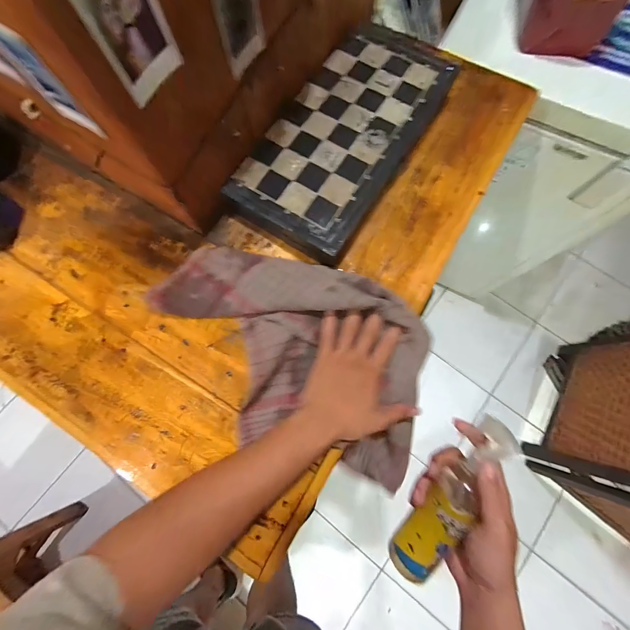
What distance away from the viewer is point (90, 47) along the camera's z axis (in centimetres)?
20.9

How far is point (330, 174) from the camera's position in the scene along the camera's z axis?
1.324 ft

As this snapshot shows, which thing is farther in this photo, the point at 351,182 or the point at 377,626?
the point at 377,626

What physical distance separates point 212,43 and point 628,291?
5.893 feet

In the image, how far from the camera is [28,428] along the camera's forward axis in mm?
1258

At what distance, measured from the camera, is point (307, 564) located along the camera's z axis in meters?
1.048

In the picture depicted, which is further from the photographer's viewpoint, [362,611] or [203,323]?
[362,611]

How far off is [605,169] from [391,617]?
149.4 cm

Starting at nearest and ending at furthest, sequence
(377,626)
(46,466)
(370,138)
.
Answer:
(370,138) < (377,626) < (46,466)

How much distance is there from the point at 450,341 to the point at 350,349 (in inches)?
44.35

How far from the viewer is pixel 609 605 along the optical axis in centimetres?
104.9

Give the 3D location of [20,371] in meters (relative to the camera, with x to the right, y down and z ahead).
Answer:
(-0.396, 0.076, 0.392)

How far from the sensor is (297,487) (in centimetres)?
35.3

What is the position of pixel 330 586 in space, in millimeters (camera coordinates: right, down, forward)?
(55, 974, 1045)

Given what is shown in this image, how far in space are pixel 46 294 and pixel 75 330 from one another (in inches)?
2.88

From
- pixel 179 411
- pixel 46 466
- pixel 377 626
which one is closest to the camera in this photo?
pixel 179 411

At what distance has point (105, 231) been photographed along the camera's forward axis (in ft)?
1.435

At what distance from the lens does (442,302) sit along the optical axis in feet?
4.412

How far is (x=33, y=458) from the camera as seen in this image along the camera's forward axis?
1248 mm

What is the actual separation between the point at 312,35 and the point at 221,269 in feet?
1.135

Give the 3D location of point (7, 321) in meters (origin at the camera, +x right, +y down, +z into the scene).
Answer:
(-0.430, 0.008, 0.408)

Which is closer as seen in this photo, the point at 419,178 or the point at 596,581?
the point at 419,178

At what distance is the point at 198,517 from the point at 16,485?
1.575 m
